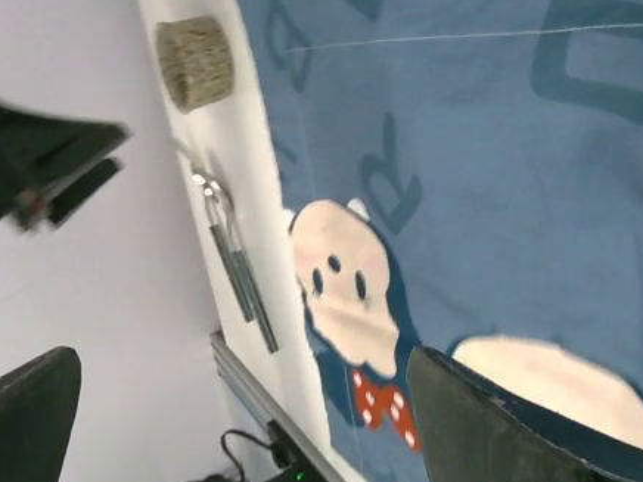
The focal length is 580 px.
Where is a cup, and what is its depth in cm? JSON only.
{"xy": [195, 59], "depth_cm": 43.3}
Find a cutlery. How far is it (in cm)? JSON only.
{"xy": [235, 261], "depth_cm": 61.8}
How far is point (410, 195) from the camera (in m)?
0.299
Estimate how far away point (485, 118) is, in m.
0.234
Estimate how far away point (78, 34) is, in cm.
66.1
